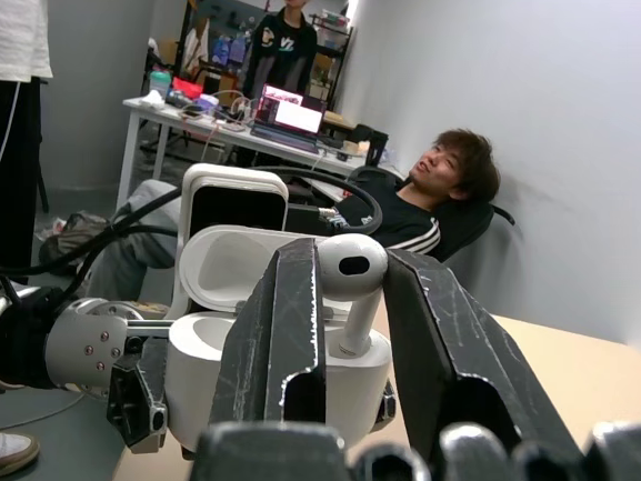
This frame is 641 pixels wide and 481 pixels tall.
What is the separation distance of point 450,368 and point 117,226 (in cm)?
25.6

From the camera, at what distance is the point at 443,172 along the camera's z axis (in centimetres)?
122.1

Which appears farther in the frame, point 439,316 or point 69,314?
point 69,314

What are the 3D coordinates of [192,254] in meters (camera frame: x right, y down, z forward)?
(-0.047, 0.005, 0.163)

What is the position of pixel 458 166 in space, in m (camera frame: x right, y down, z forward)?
(0.381, -0.207, 1.206)

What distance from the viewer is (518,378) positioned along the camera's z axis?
0.06 metres

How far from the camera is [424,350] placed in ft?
0.23

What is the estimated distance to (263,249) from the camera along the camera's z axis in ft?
0.56

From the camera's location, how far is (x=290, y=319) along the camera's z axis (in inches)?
2.62

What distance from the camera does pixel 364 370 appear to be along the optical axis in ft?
0.38

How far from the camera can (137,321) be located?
25.9cm

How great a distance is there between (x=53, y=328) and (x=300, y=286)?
0.25m

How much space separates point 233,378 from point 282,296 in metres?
0.01

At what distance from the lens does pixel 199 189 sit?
0.18 meters

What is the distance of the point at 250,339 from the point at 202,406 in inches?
2.84

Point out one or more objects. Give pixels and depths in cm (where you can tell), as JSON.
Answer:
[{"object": "earbuds", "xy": [350, 266], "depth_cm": 9.6}, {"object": "desk", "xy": [210, 124]}, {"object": "case", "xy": [210, 359], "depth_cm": 12.5}]

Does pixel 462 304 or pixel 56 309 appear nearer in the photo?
pixel 462 304
